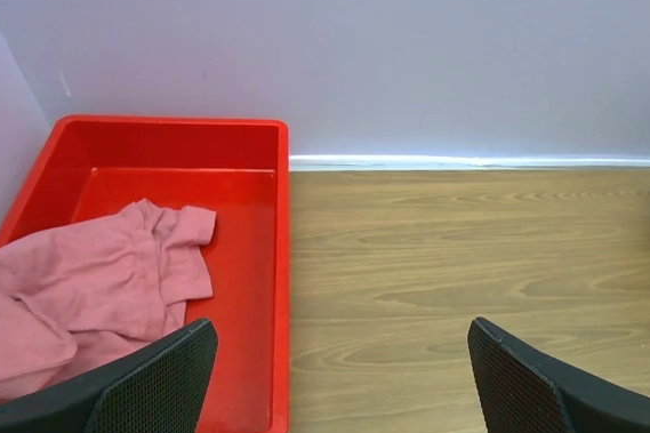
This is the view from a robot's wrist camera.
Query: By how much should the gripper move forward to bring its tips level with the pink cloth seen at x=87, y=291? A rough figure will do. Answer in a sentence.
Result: For the fingertips to be even with the pink cloth seen at x=87, y=291, the arm must advance 7in.
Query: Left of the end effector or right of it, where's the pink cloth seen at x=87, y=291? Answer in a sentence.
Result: With respect to the fingers, the pink cloth seen at x=87, y=291 is located on the left.
